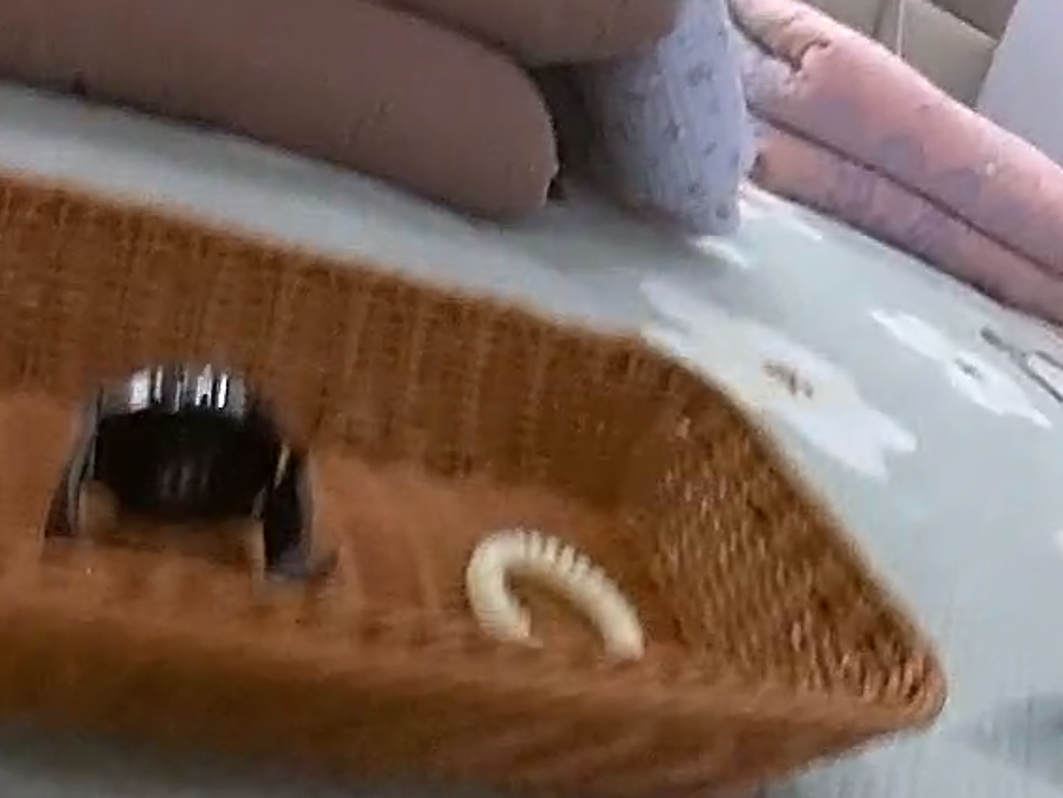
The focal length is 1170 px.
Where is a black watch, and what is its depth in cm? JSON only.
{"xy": [178, 440], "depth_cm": 25.8}
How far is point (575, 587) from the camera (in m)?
0.337
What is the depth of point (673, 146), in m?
0.786
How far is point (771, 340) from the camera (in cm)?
75.7
